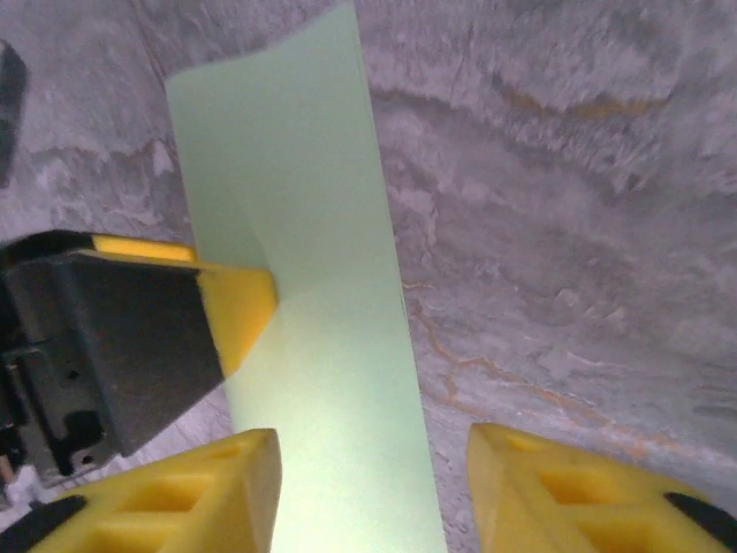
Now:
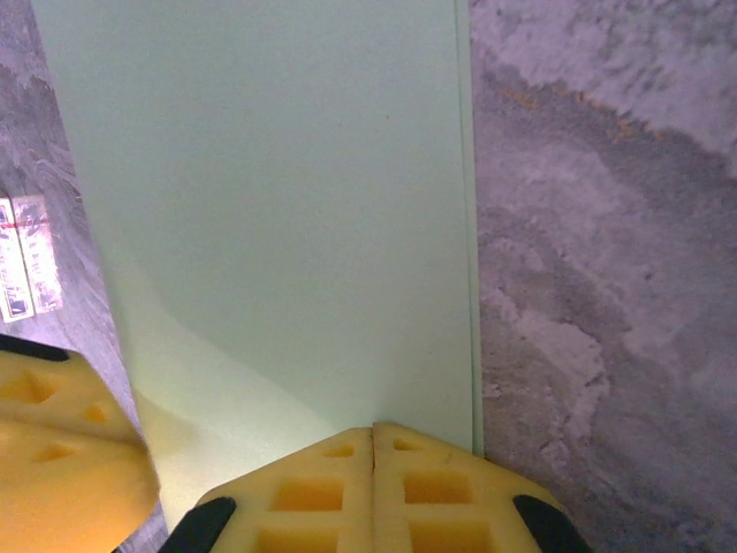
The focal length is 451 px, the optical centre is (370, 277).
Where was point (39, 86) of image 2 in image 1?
[117, 157]
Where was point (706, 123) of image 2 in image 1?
[441, 91]
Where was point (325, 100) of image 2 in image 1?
[304, 118]
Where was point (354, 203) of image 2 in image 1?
[322, 165]
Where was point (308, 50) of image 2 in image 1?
[294, 95]
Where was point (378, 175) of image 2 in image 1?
[332, 147]
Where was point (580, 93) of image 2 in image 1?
[403, 90]
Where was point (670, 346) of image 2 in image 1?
[452, 183]
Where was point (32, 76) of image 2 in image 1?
[112, 151]
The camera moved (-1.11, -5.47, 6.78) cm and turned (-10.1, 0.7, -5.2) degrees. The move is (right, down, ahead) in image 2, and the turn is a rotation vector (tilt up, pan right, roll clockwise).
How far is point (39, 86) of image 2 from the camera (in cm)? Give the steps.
Match in image 1: (117, 157)
Lens distortion: small
Without the rotation = (117, 157) rotated by (10.1, -0.7, 5.2) degrees = (108, 40)
Disparity in x = 108 - 39 = 69 px
Pixels from centre = 108 - 370 = -262 px
Depth = (focal length * move right - pixels from centre * move ahead) / disparity = (451 * (-1.11) - (-262) * 6.78) / 69 = (-500.61 - (-1776.36)) / 69 = 1275.75 / 69 = 18.5 cm
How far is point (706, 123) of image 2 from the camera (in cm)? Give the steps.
Match in image 1: (441, 91)
Lens distortion: small
Without the rotation = (441, 91) rotated by (10.1, -0.7, 5.2) degrees = (464, -2)
Disparity in x = 464 - 706 = -242 px
Pixels from centre = 464 - 370 = 94 px
Depth = (focal length * move right - pixels from centre * move ahead) / disparity = (451 * (-1.11) - 94 * 6.78) / (-242) = (-500.61 - 637.32) / (-242) = -1137.93 / (-242) = 4.7 cm
